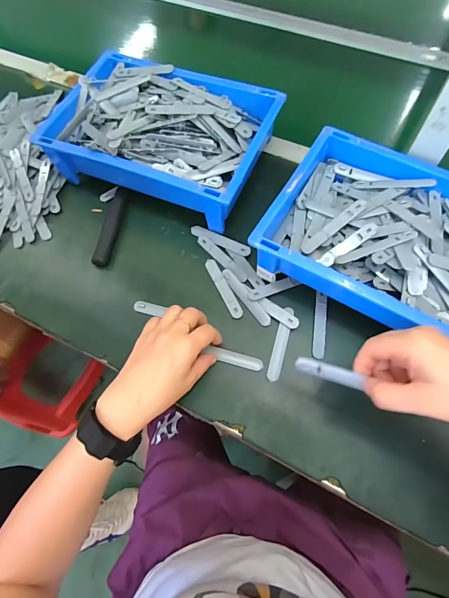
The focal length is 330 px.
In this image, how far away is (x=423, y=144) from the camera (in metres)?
0.409

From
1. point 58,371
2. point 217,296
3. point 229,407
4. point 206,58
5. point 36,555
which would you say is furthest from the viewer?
point 206,58

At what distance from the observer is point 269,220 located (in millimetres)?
388

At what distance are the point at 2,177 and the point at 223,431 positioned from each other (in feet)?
1.636

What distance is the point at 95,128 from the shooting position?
46.6 centimetres

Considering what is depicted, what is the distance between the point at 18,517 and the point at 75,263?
30.0 cm

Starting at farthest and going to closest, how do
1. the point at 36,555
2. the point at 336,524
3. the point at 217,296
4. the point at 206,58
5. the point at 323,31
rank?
the point at 206,58, the point at 323,31, the point at 336,524, the point at 217,296, the point at 36,555

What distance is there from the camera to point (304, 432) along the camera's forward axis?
0.374 m

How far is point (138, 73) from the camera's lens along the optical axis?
1.618ft

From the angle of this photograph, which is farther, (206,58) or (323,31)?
(206,58)

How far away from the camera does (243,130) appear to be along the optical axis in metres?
0.459

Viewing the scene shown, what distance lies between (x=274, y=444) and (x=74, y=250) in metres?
0.376

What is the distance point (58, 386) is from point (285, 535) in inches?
32.31

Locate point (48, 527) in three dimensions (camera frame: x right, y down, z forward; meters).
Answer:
(-0.158, 0.204, 0.305)

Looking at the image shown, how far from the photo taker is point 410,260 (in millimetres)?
373

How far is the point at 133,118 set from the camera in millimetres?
466

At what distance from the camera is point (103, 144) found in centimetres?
44.0

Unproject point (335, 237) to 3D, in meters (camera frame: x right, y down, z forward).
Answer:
(0.136, -0.076, 0.404)

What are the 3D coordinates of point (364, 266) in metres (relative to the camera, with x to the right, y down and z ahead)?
(0.170, -0.040, 0.402)

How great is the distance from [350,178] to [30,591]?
553 mm

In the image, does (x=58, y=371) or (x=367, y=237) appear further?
(x=58, y=371)

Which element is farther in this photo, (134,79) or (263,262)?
(134,79)

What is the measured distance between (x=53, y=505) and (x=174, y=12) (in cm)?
195.0
